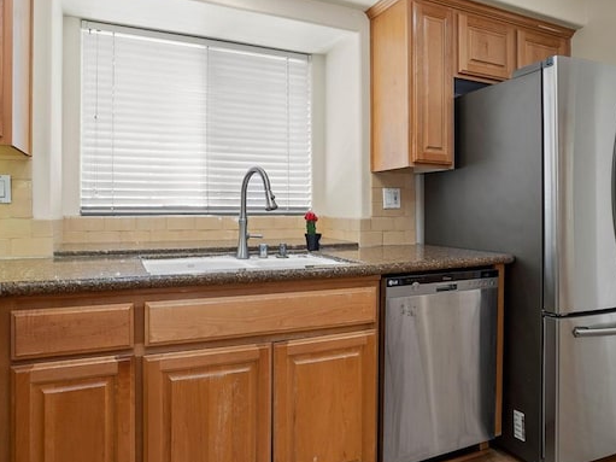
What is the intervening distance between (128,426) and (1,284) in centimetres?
58

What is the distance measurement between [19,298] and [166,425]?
0.61 metres

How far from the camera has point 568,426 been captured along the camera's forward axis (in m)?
1.90

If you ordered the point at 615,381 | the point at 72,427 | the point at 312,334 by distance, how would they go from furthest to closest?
1. the point at 615,381
2. the point at 312,334
3. the point at 72,427

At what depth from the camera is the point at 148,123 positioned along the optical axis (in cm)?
232

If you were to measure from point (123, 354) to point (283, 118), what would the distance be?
5.63 feet

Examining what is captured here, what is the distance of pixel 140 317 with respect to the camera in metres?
1.41

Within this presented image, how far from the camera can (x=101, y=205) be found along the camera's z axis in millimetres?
2253

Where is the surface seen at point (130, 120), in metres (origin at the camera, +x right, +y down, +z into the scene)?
(-0.94, -0.59, 2.29)

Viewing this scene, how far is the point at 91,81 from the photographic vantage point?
2.20 meters

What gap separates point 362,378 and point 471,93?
1.51 metres

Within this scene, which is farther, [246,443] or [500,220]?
[500,220]

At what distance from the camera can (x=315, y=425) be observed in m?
1.67

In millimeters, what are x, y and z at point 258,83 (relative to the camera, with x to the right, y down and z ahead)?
(-294, -871, 2579)

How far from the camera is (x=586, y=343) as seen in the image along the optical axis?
1923mm

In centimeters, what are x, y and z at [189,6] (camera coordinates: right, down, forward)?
(-57, -107, 206)

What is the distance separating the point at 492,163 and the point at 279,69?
134cm

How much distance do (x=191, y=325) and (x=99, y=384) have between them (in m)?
0.32

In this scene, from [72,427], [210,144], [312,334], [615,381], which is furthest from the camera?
[210,144]

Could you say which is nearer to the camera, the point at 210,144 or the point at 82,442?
the point at 82,442

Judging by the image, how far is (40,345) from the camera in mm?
1295

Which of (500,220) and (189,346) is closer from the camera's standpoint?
(189,346)

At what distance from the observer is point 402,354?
1.81 m
